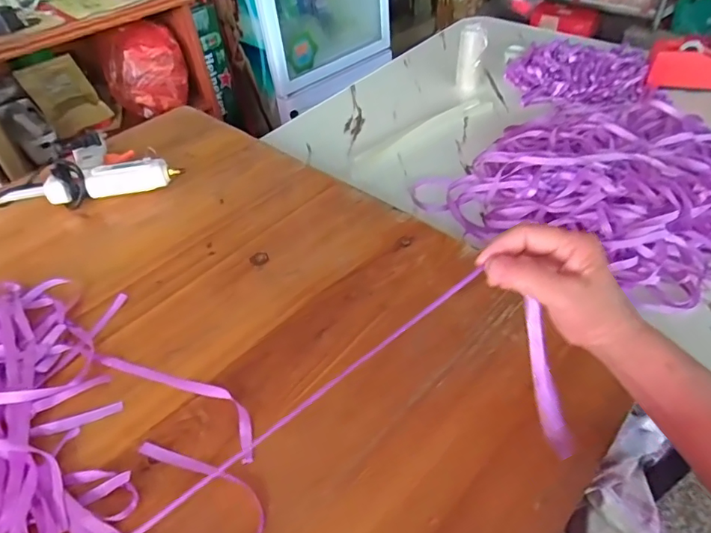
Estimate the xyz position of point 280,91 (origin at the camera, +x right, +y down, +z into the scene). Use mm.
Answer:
(-291, -675, 1838)

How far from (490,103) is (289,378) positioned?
66.8cm

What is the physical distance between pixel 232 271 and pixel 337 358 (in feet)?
0.61

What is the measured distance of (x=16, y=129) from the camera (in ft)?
4.46

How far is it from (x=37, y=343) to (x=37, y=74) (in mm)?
1429

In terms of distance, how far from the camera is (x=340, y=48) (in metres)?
2.18

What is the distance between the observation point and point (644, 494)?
1.929 feet

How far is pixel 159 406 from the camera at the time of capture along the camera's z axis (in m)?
0.44

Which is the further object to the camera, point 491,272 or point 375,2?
point 375,2

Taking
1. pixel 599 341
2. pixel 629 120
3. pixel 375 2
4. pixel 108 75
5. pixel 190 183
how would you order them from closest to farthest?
1. pixel 599 341
2. pixel 190 183
3. pixel 629 120
4. pixel 108 75
5. pixel 375 2

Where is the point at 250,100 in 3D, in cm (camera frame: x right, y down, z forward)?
(-44.5, -70.2, 201.4)

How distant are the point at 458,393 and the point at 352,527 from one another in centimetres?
14.6

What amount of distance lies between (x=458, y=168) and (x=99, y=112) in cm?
134.3

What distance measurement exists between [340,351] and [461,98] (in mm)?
659

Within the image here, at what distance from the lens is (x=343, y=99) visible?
953mm

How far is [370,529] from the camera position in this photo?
1.165ft

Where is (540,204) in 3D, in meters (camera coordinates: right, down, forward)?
(0.243, -0.081, 0.623)

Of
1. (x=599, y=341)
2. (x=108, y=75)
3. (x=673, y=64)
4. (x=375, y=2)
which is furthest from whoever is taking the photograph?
(x=375, y=2)

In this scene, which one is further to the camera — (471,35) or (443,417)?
(471,35)

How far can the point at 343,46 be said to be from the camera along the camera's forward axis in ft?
7.14

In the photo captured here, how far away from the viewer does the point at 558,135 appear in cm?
70.1

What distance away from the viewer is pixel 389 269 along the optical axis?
53.9 cm

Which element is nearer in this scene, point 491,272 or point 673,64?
point 491,272
